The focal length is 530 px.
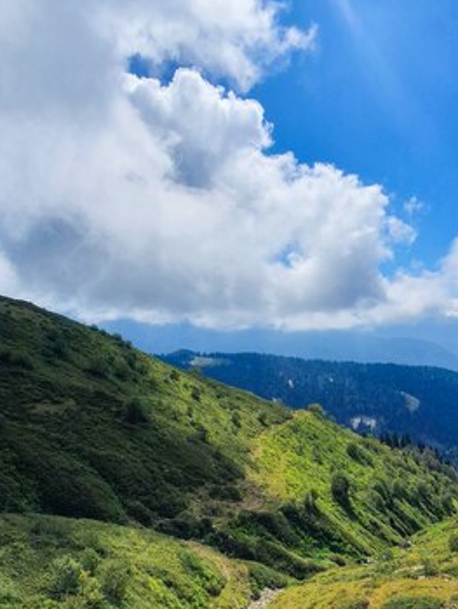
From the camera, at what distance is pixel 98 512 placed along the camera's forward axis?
65.2 m

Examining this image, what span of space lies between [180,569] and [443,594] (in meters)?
26.5

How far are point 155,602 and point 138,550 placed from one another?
10.8 m

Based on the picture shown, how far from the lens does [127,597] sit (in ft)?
134

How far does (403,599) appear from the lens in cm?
4608

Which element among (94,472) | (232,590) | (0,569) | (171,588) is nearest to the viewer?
(0,569)

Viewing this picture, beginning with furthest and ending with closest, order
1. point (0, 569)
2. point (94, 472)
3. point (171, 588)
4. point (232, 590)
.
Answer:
point (94, 472) → point (232, 590) → point (171, 588) → point (0, 569)

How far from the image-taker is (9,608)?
31.7 metres

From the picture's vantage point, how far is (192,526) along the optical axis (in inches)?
2859

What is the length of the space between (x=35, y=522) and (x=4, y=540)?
20.7ft

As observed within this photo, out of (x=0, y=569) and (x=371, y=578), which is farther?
(x=371, y=578)

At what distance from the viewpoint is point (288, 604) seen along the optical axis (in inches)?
2199

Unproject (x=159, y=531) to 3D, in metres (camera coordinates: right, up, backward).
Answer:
(-9.40, -31.03, -68.76)

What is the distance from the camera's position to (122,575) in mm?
39605

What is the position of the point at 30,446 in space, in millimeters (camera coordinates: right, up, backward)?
(-26725, -19589, -69868)

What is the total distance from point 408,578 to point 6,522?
4175 centimetres

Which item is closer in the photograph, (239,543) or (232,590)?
(232,590)

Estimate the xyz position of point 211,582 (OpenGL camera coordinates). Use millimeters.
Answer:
(-1984, -31636, -56977)

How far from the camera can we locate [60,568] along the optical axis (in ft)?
124

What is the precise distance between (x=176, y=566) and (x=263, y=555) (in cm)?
2350

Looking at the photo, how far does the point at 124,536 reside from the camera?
188 ft

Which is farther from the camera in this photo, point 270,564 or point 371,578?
point 270,564

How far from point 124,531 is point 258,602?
709 inches
